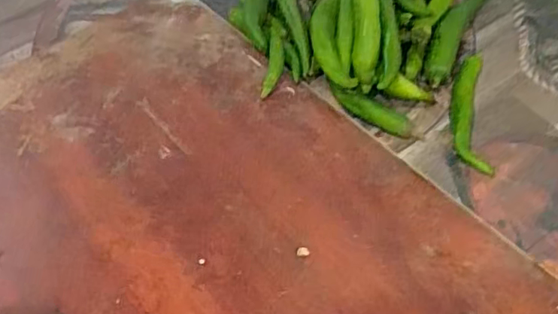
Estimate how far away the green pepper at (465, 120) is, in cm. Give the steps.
Opposite edges: (472, 54), (485, 175)
Physical size ≈ 10.5 cm
Apparent size = √((485 − 472)² + (175 − 54)²) = 122 px
Focal length ≈ 570 px
Depth = focal length × physical size ÷ apparent size = 570 × 10.5 ÷ 122 = 49.1 cm
